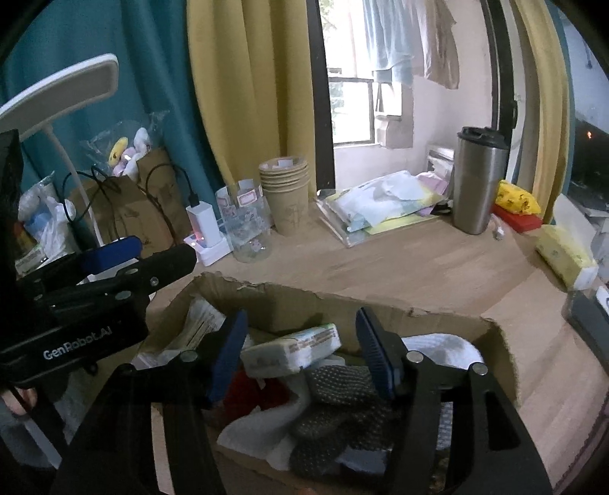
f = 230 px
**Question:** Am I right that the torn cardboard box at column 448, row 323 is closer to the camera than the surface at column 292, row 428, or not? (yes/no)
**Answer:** No.

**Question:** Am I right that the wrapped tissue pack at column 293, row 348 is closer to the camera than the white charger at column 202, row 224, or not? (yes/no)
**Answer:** Yes.

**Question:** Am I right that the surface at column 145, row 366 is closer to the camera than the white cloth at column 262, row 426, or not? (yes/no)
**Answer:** No.

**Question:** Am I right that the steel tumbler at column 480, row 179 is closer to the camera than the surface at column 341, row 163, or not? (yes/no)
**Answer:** Yes.

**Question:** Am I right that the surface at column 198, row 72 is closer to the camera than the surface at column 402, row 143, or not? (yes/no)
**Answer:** Yes.

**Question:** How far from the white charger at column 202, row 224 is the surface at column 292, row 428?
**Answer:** 26.9 cm.

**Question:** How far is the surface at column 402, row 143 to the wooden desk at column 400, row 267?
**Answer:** 207.1 cm.

